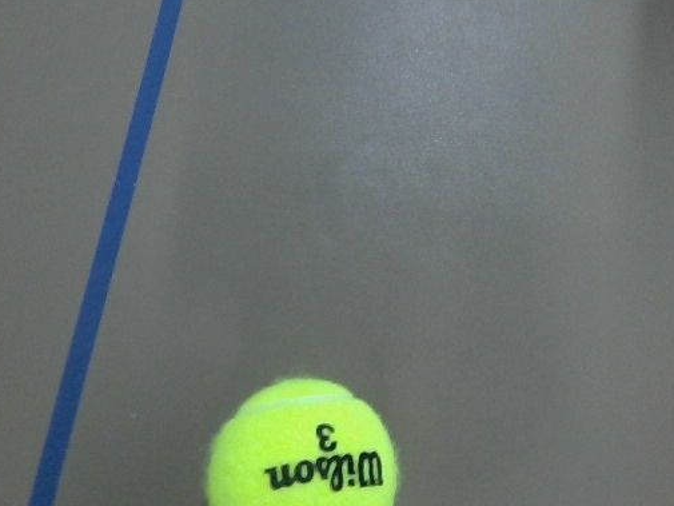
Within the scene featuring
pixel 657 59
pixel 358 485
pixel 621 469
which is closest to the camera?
pixel 358 485

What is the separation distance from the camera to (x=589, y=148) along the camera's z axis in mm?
260

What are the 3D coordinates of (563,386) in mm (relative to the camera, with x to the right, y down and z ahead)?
(90, 53, 242)

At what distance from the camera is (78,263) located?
0.26m

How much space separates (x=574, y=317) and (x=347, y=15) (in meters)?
0.17

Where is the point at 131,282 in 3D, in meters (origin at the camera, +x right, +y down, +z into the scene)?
(-0.084, 0.012, 0.257)

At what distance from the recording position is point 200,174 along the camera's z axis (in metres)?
0.27

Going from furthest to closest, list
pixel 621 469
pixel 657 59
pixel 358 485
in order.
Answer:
pixel 657 59, pixel 621 469, pixel 358 485

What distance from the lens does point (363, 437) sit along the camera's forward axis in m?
0.20

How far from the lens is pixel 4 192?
0.876 feet

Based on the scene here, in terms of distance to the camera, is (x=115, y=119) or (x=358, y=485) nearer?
(x=358, y=485)

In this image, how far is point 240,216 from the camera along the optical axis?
0.26 meters

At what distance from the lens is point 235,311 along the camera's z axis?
0.830 feet

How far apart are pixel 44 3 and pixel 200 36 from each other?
75 millimetres

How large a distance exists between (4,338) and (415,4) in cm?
22.6

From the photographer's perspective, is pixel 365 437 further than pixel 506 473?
No

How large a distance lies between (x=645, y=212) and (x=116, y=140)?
8.98 inches

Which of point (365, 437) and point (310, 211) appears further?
point (310, 211)

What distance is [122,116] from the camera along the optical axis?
0.27m

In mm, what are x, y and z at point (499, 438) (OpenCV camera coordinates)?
(63, 72, 239)

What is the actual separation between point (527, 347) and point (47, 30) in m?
0.25

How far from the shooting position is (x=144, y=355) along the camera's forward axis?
0.25 metres

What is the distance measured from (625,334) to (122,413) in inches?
7.95
